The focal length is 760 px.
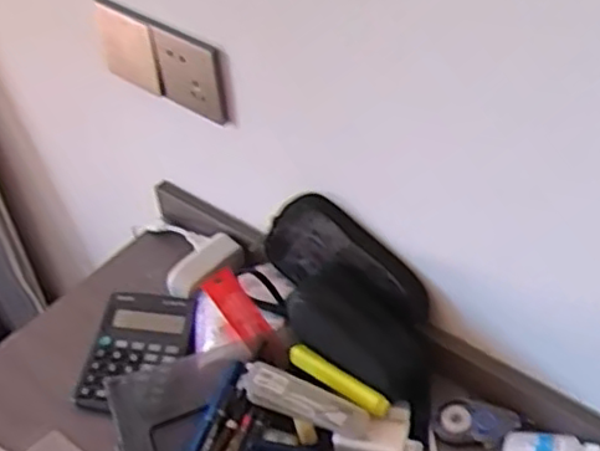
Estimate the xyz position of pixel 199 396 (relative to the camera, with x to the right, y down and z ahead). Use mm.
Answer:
(-102, 174, 782)

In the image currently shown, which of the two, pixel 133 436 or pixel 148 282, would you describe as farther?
pixel 148 282

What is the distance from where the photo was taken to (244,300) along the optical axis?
782 mm

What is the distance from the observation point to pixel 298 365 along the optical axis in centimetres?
74.5

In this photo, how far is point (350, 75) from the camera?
0.636 m

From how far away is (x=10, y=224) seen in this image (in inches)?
53.45

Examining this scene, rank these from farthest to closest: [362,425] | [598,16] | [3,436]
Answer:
1. [3,436]
2. [362,425]
3. [598,16]

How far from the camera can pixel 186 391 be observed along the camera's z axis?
0.780 metres

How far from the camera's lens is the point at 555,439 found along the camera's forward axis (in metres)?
0.689

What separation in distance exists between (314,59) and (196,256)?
0.329m

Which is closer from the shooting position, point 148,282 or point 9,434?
point 9,434

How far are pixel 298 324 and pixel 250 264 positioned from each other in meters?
0.106

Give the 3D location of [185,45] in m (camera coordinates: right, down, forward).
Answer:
(-0.110, -0.174, 0.742)

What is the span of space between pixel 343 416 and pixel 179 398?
0.179 metres

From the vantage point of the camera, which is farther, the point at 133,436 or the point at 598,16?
the point at 133,436

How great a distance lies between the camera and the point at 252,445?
71.3 centimetres

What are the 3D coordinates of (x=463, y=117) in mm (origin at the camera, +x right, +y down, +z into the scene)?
(143, -94, 659)

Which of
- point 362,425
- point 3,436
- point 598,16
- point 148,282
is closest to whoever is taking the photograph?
point 598,16

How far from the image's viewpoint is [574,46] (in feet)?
1.990

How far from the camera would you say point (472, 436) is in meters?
0.722

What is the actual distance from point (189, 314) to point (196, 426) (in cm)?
14.0

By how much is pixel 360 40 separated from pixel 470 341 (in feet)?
1.020
